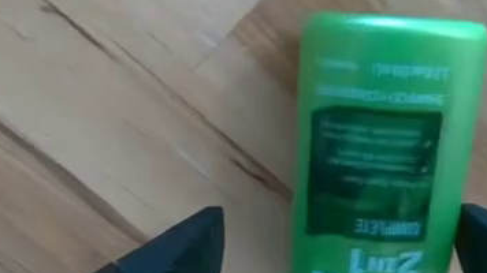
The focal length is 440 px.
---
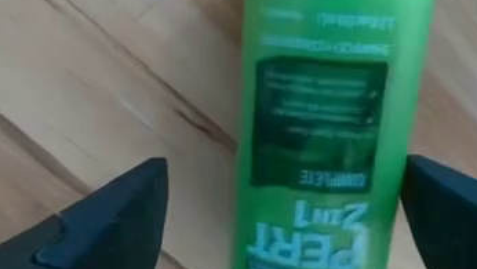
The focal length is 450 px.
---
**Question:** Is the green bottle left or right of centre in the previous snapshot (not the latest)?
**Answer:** right

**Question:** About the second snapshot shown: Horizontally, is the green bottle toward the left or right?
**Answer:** right

